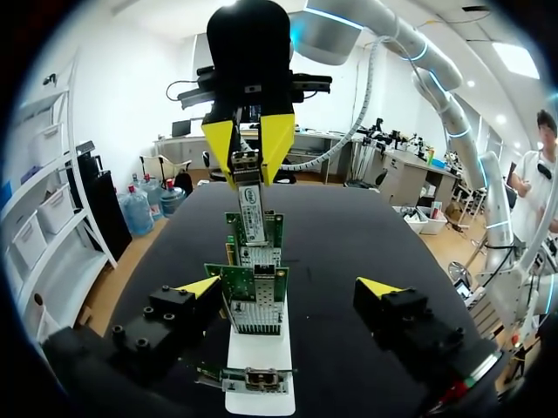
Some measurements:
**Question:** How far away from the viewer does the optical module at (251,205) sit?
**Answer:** 12 cm, roughly.

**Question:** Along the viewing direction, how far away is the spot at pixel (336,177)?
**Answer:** Roughly 297 cm.

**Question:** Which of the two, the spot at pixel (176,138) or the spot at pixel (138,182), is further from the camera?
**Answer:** Farther: the spot at pixel (176,138)

